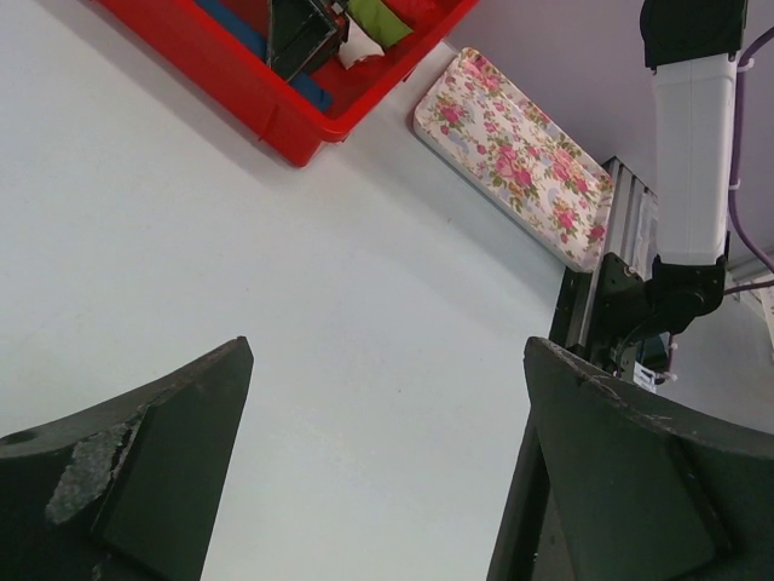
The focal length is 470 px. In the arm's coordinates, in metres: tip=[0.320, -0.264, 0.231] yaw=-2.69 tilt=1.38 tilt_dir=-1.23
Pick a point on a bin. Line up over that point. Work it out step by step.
Bin: at (230, 90)
Spot straight below the gripper: (240, 450)
Gap right in the image: about -0.055 m
Gap up in the image: about 0.286 m
Image right, in the arm's axes = (cos(yaw), sin(yaw)) = (cos(-2.69), sin(-2.69)) = (-0.900, -0.436)
Image up, in the arm's axes = (-sin(yaw), cos(yaw)) = (0.436, -0.900)
Move = gap right * image right + gap up * image up = -0.055 * (-0.900, -0.436) + 0.286 * (0.436, -0.900) = (0.174, -0.233) m
Target = tip + move = (0.320, -0.264) + (0.174, -0.233) = (0.494, -0.497) m
Distance to move = sqrt(0.174^2 + (-0.233)^2) = 0.291 m
Lined up before moving (within 0.02 m)? 0.291 >= 0.02, so no
